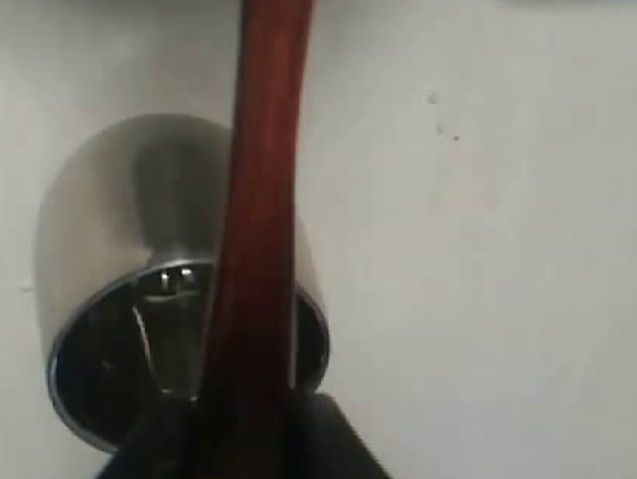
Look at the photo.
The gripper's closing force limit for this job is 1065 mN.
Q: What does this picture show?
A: A shiny metal cup-like container on a pale surface, with a long reddish-brown object held in front of it by a dark gripper.
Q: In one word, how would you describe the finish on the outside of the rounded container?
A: Shiny
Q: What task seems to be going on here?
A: Moving a held object near a container
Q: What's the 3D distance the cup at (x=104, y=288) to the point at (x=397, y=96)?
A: 11.9 cm
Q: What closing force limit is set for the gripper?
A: 1065 mN
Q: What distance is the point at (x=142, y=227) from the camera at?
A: 16.5 cm
